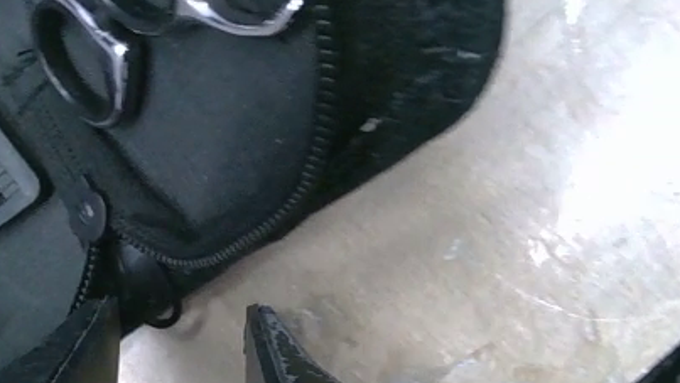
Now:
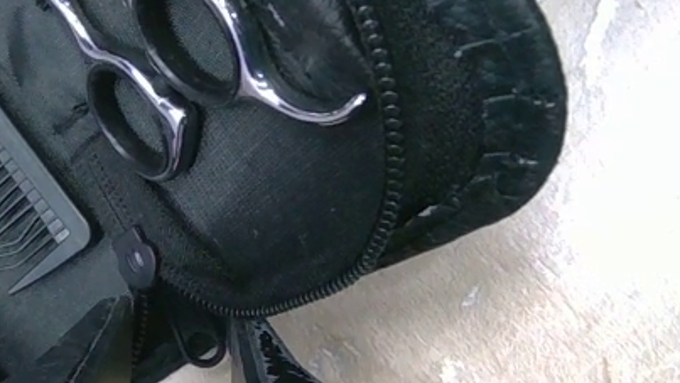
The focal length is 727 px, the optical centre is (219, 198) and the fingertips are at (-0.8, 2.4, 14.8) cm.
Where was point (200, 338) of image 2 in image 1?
[157, 297]
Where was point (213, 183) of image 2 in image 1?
[158, 122]
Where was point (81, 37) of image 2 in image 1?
out of view
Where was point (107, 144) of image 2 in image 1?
[54, 92]
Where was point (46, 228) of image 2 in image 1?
out of view
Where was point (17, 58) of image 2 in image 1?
out of view
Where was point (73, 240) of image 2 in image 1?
[22, 194]
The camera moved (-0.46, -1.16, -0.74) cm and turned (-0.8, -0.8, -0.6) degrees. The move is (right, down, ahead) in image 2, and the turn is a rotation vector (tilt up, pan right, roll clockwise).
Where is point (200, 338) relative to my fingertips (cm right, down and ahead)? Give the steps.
Same point in image 1: (157, 297)
Lens distortion: small
With the camera's turn undone = (157, 297) rotated by (0.8, 0.8, 0.6) degrees = (166, 286)
Parallax in y = 286 - 338 = -52 px
Pixels from centre = 286 - 198 = 88 px
Depth = (focal length * move down - pixels from centre * move ahead) / parallax = (727 * (-1.16) - 88 * (-0.74)) / (-52) = (-843.32 - (-65.12)) / (-52) = -778.2 / (-52) = 15.0 cm
Right of the camera = (x - centre x) * depth / focal length = (200 - 219) * 15.0 / 727 = -0.4 cm
Down from the camera = (y - centre y) * depth / focal length = (338 - 198) * 15.0 / 727 = 2.9 cm
Offset = (right, down, depth) - fingertips = (-0.4, 2.9, 15.0) - (-0.8, 2.4, 14.8) = (0.4, 0.5, 0.2) cm
Is that point where the fingertips would close? yes
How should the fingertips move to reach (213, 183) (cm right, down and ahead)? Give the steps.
Same point in image 1: (158, 122)
Lens distortion: small
With the camera's turn undone = (158, 122) rotated by (0.8, 0.8, 0.6) degrees = (169, 111)
Parallax in y = 111 - 183 = -72 px
Pixels from centre = 111 - 198 = -87 px
Depth = (focal length * move down - pixels from centre * move ahead) / parallax = (727 * (-1.16) - (-87) * (-0.74)) / (-72) = (-843.32 - 64.38) / (-72) = -907.7 / (-72) = 12.6 cm
Right of the camera = (x - centre x) * depth / focal length = (213 - 219) * 12.6 / 727 = -0.1 cm
Down from the camera = (y - centre y) * depth / focal length = (183 - 198) * 12.6 / 727 = -0.3 cm
Offset = (right, down, depth) - fingertips = (-0.1, -0.3, 12.6) - (-0.8, 2.4, 14.8) = (0.7, -2.7, -2.2) cm
Is that point where the fingertips would close? no
